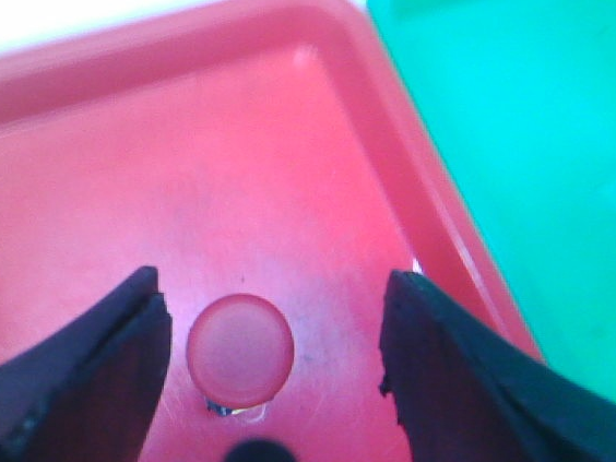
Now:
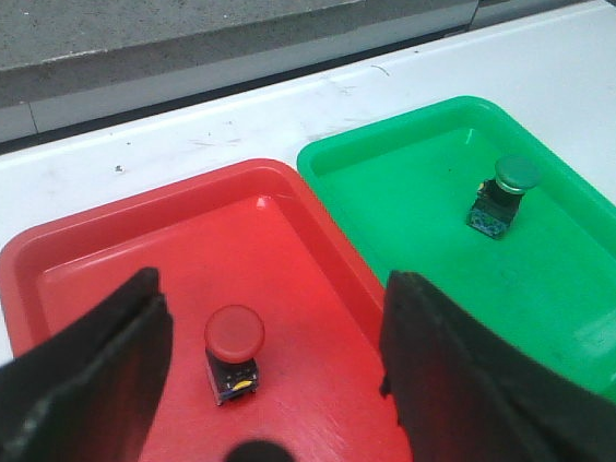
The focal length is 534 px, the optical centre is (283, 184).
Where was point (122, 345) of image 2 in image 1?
on the gripper
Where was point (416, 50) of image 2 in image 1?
out of view
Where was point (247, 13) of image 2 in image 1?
out of view
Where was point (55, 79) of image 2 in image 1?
out of view
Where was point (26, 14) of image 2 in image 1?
out of view
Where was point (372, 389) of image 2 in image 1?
hidden
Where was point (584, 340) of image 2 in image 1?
out of view
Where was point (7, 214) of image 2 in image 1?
out of view
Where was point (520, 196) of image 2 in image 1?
out of view
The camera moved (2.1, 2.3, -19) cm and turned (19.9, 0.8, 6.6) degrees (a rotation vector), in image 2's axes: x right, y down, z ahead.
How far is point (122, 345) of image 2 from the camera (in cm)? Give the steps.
Same point in image 1: it moves with the camera, so can't triangulate
Depth by eye: about 8.6 cm
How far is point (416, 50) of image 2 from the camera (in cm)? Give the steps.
Same point in image 1: out of view, so can't triangulate
Depth by eye: about 71.6 cm
